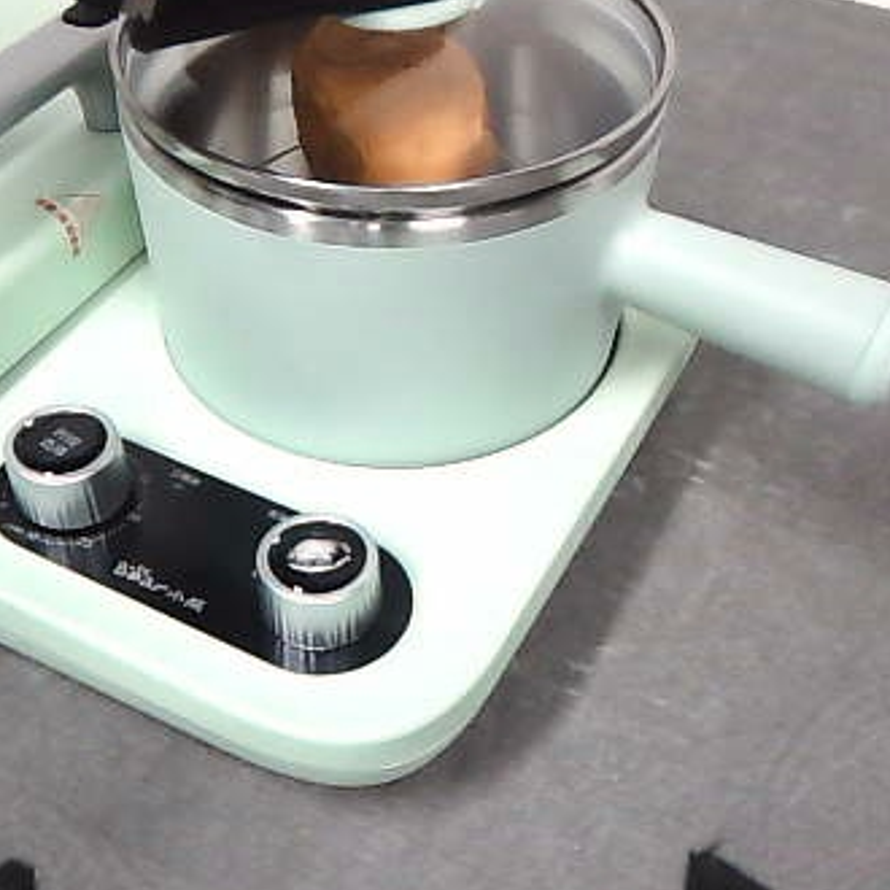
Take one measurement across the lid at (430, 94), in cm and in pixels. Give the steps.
True span ≈ 14.9 cm
Edges: (164, 153), (669, 42)
Apparent span = √((669 − 164)² + (153 − 42)²) = 517 px
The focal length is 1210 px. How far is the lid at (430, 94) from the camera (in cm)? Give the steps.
Depth = focal length × true span ÷ apparent span = 1210 × 14.9 ÷ 517 = 34.9 cm
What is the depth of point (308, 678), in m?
0.320
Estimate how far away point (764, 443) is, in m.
0.453
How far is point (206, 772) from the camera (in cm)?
36.7
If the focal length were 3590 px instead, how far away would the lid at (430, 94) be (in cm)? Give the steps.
Depth = focal length × true span ÷ apparent span = 3590 × 14.9 ÷ 517 = 103.5 cm
